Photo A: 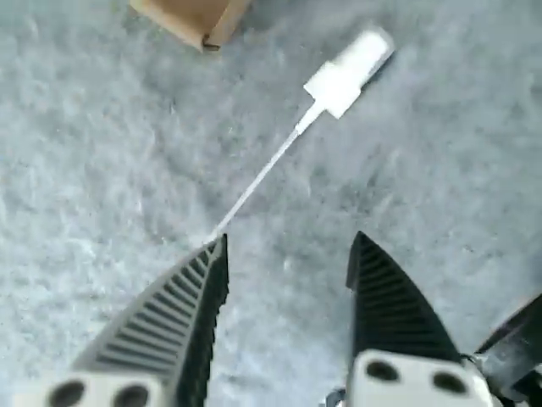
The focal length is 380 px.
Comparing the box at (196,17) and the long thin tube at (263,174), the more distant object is the long thin tube.
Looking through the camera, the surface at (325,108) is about 19.6 cm away.
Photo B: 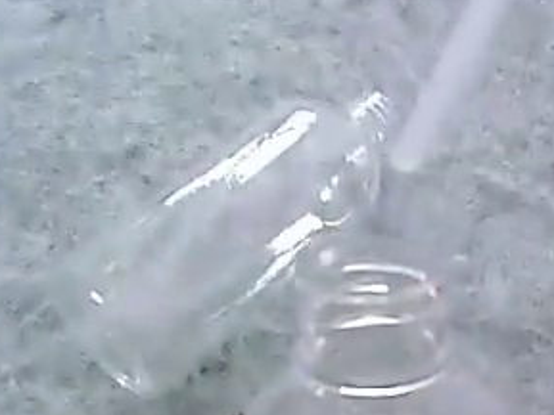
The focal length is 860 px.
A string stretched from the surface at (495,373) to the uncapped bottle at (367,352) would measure 4.3 cm.
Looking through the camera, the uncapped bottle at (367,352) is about 22.0 cm away.
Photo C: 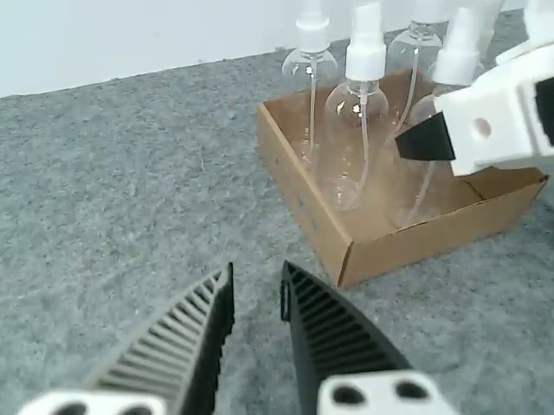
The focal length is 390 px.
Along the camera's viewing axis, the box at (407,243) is 24.6 cm out.
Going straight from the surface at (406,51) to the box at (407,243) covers 16.1 cm.
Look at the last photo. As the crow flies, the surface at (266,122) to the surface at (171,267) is 13.0 cm.
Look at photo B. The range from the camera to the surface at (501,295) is 25.2 cm.
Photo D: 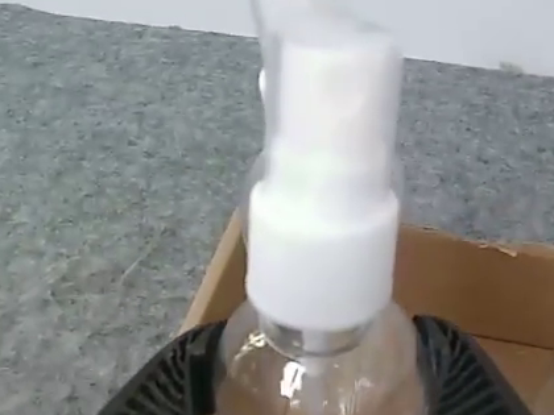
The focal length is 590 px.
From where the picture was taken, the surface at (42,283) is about 24.4 cm away.
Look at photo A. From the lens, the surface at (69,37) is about 19.3 cm away.
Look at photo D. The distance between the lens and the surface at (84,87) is 32.7 cm.
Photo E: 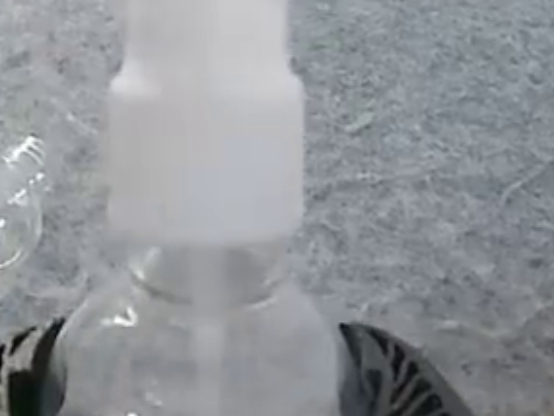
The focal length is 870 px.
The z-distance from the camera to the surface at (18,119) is 32.0 cm.
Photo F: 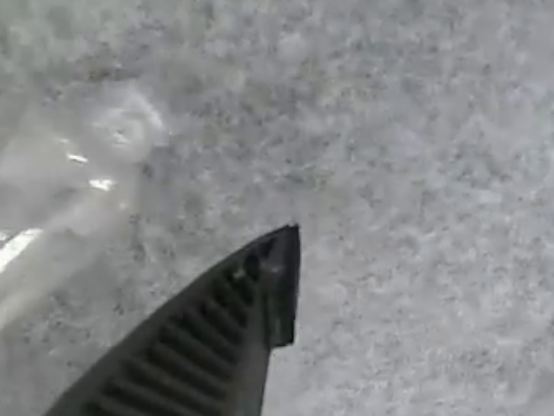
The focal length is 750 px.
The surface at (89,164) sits 22.8 cm from the camera.
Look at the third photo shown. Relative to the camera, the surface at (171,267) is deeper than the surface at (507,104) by 11.7 cm.
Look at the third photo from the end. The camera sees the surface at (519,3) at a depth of 29.1 cm.
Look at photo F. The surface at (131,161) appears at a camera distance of 22.9 cm.
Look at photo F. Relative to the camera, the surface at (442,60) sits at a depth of 22.5 cm.
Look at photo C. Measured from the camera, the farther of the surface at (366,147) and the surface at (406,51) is the surface at (406,51).
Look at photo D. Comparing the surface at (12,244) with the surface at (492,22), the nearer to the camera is the surface at (12,244).
